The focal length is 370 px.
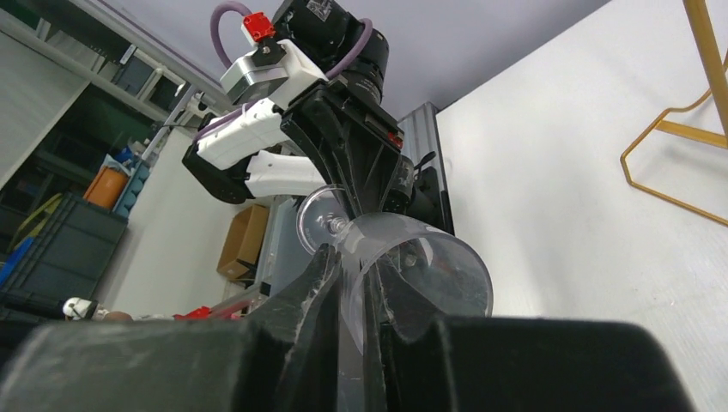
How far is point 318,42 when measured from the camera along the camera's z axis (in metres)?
0.350

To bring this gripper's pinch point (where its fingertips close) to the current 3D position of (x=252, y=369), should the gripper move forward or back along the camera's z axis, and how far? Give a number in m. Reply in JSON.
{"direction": "back", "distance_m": 0.111}

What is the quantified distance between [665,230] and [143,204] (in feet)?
8.558

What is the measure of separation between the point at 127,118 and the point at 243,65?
315.7 cm

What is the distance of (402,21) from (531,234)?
17.14 inches

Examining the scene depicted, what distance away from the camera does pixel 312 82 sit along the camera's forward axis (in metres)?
0.313

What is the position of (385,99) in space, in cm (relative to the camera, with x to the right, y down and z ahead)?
(5.2, -22.8, 80.2)

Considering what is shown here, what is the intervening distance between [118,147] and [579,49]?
318.4 centimetres

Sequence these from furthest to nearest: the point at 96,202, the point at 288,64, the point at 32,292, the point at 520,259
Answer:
the point at 96,202
the point at 32,292
the point at 520,259
the point at 288,64

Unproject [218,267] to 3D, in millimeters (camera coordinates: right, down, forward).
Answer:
(-976, 432, 2531)

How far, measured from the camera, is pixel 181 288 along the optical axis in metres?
2.288

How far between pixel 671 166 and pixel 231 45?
0.710 meters

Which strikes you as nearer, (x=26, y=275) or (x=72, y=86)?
(x=26, y=275)

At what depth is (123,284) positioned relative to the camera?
2.061 meters

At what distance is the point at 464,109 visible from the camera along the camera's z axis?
71.5 centimetres

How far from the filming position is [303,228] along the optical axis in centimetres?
32.0

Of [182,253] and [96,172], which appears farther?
[96,172]

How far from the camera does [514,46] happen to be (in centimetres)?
69.6

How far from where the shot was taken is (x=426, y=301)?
0.086 m

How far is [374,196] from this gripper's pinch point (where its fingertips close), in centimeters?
18.6

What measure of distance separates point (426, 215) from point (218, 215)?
2422 millimetres

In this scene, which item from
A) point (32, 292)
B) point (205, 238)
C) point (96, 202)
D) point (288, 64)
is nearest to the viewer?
point (288, 64)

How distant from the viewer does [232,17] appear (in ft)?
2.150

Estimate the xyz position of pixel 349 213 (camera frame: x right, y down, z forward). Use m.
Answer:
(-0.010, 0.008, 0.324)

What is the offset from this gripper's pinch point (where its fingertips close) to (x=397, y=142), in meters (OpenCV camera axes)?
(0.037, -0.076, 0.197)

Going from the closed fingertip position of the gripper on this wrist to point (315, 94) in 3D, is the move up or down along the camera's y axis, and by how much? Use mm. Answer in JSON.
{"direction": "up", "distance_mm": 107}

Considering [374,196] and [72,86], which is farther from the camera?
[72,86]
